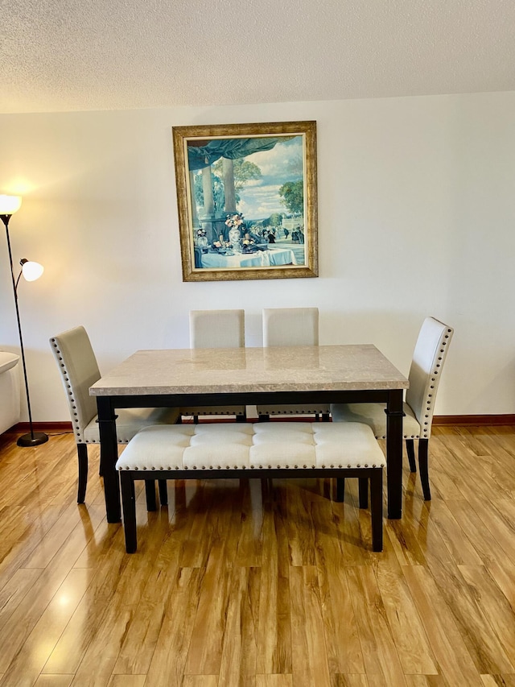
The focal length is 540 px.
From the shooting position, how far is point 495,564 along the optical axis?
2.30 meters

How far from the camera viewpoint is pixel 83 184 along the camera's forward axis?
155 inches

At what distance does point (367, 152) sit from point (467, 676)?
320 centimetres

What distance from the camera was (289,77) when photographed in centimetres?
325

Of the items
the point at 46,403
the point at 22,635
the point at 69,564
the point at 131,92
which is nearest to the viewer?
the point at 22,635

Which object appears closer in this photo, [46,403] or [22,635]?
[22,635]

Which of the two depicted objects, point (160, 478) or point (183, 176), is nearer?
point (160, 478)

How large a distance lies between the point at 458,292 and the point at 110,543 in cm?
287

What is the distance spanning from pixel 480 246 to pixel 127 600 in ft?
10.6

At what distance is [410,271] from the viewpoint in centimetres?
395

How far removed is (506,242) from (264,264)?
1733 millimetres

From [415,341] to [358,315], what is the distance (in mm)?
469

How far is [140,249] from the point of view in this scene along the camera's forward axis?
4016 millimetres

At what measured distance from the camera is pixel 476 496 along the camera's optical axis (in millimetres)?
2930

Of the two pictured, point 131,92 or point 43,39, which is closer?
point 43,39

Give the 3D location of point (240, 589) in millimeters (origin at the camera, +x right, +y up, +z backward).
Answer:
(-69, -985, -2180)

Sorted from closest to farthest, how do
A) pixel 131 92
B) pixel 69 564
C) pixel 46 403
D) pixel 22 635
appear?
1. pixel 22 635
2. pixel 69 564
3. pixel 131 92
4. pixel 46 403

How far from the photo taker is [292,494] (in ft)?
9.89

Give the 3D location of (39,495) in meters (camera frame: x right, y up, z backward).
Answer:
(-1.25, -0.87, -3.13)

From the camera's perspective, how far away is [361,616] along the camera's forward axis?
200 cm

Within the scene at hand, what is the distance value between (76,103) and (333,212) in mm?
1903

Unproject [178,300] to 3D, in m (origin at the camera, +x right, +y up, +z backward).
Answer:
(-0.59, 0.32, -4.07)

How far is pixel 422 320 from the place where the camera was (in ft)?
13.1
